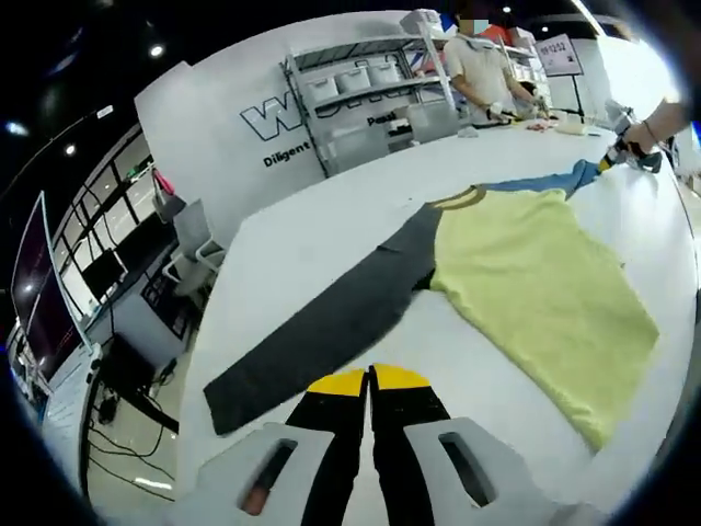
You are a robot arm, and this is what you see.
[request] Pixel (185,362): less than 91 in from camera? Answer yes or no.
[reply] yes
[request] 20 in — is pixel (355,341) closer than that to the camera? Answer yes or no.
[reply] yes
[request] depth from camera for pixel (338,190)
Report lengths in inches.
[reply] 29.2
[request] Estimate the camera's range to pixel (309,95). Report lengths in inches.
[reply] 61.1
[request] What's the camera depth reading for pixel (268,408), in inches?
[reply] 7.2
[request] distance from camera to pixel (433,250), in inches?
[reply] 11.8
